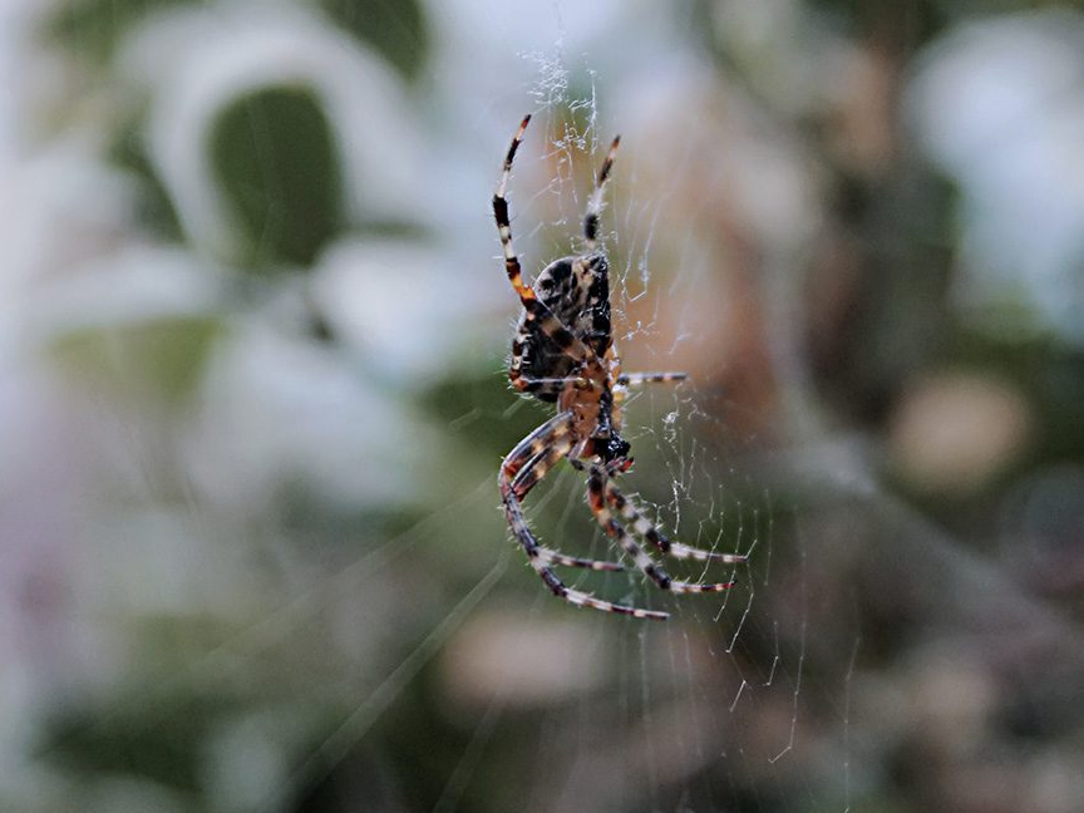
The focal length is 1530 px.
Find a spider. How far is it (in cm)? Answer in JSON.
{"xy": [582, 405], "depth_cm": 10.6}
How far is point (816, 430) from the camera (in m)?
0.110
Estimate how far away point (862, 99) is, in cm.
11.5
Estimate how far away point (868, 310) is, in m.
0.114
